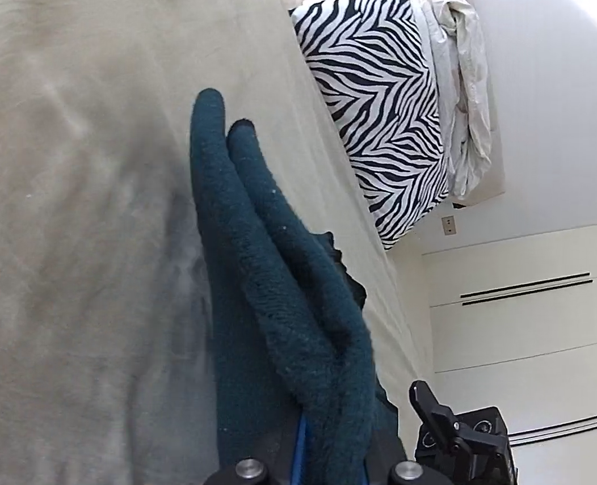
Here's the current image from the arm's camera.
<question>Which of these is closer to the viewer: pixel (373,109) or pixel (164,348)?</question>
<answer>Pixel (164,348).</answer>
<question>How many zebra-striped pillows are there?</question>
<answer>Just one.</answer>
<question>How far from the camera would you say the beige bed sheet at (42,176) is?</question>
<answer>0.105 metres.</answer>
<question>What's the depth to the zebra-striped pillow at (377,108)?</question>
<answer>0.642 metres.</answer>
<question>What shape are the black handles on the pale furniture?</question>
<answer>They are long, thin and straight, like narrow bars.</answer>
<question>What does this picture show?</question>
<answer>A tilted view of a bed with a beige sheet, a dark teal fabric item in front of a gripper, a zebra-striped pillow, and pale drawers beyond.</answer>
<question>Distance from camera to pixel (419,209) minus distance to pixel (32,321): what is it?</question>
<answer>0.722 metres.</answer>
